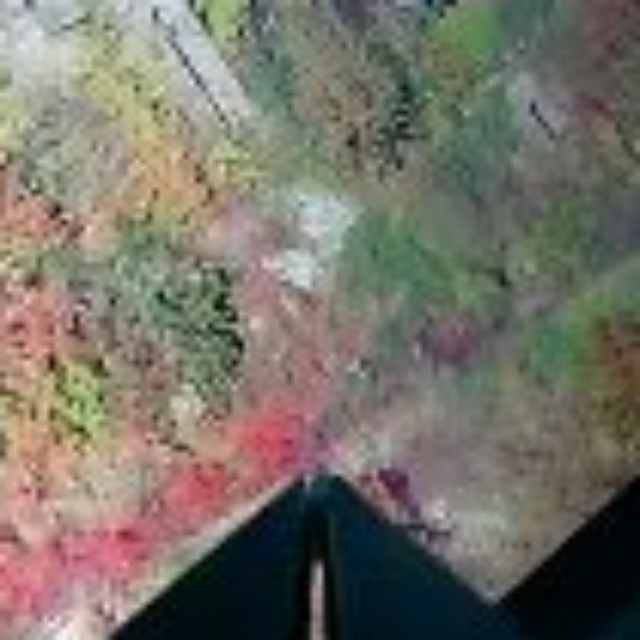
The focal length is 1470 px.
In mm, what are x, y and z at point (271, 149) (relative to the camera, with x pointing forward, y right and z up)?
(531, -18, 62)

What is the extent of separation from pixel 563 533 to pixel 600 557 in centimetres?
2.1

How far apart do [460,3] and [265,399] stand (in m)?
0.186

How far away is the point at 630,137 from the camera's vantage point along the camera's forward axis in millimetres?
611

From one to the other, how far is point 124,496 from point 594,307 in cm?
21.2

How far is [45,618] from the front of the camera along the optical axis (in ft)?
1.515

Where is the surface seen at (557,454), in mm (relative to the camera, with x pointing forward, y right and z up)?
(564, 91, -51)

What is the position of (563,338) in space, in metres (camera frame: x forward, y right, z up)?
(0.575, 0.095, -0.007)

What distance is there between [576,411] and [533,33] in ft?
0.508

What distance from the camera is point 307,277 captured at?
0.527 meters

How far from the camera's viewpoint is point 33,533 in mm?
465

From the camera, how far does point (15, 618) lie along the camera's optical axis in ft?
1.502

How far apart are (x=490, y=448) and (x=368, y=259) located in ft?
0.278

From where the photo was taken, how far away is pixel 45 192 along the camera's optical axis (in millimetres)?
488

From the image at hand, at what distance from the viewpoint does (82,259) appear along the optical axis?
0.490m

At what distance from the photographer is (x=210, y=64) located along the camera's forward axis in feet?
1.727

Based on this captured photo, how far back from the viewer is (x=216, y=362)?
505 millimetres

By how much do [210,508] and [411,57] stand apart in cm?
19.5
